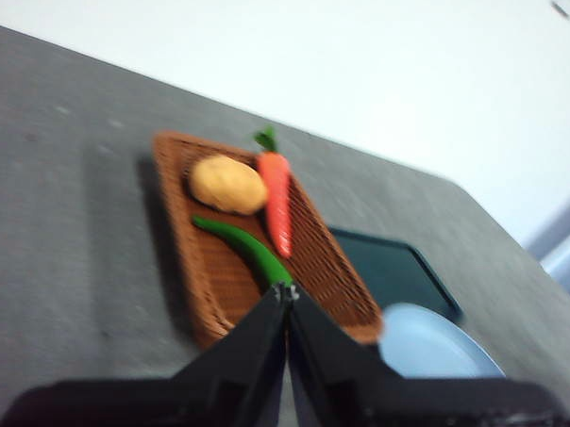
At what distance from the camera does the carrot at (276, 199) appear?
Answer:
20.3 in.
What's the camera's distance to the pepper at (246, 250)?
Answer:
17.6 in.
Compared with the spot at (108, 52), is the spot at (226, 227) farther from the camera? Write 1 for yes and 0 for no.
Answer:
0
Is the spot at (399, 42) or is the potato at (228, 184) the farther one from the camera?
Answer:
The spot at (399, 42).
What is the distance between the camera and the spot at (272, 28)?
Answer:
29.7 in.
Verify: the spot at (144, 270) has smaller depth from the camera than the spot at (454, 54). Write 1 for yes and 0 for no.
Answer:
1
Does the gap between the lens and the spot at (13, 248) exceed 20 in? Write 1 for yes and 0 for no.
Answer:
0
